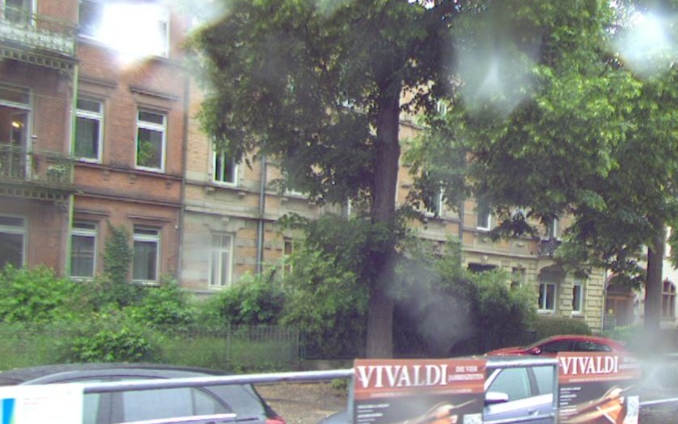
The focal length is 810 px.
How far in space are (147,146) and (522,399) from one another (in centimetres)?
2097

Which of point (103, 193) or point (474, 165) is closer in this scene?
point (474, 165)

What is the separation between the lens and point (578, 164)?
40.6ft

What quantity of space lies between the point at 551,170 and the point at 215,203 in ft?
59.1

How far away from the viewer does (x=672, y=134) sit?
12.9 m

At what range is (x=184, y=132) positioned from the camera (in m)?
27.9

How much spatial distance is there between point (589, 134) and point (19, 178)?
17.3 m

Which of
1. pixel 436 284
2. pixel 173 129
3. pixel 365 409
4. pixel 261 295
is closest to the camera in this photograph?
pixel 365 409

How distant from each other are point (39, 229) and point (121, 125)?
4105mm

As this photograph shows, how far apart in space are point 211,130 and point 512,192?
23.5ft

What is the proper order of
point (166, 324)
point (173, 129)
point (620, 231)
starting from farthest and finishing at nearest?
1. point (173, 129)
2. point (166, 324)
3. point (620, 231)

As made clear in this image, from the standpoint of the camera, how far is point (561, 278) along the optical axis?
4068 centimetres

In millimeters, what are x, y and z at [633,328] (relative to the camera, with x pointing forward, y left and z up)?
(37503, -14136, -5331)

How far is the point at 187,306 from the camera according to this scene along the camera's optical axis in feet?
78.3

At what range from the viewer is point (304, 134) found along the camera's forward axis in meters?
19.4

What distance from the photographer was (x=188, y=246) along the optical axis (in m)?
27.9

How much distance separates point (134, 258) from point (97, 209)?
2.31m

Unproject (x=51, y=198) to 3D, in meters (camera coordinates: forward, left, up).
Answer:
(25.25, 8.54, 0.32)

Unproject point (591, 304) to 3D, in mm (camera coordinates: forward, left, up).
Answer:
(42049, -13475, -4728)

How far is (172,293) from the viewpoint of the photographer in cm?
2736

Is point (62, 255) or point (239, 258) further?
point (239, 258)

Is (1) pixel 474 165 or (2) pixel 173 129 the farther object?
(2) pixel 173 129

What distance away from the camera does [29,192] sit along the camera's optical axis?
79.2 feet
